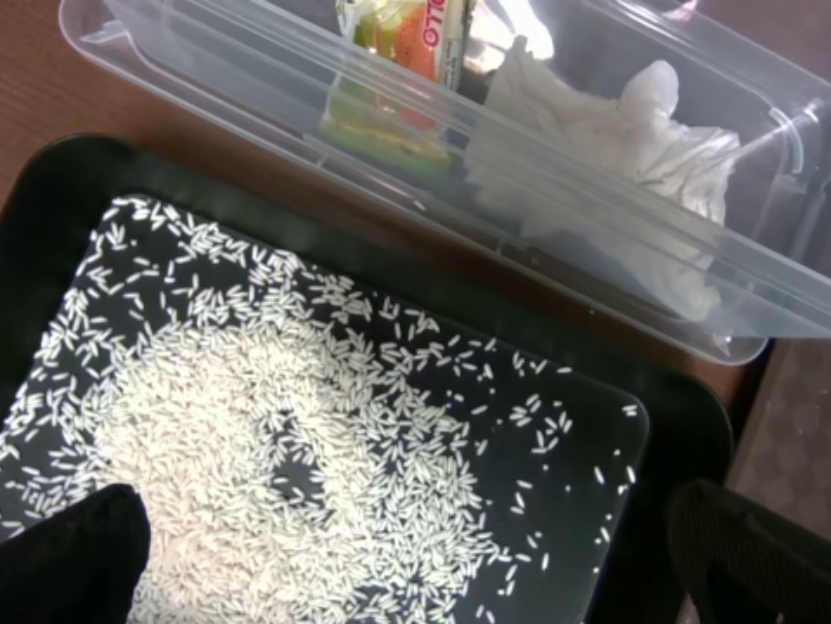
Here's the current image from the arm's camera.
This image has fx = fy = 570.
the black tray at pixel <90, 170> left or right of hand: left
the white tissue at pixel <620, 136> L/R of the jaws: right
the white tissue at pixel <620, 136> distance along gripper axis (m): 0.150
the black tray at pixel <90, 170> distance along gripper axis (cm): 14.1
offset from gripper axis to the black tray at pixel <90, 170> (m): left 0.117, up 0.028
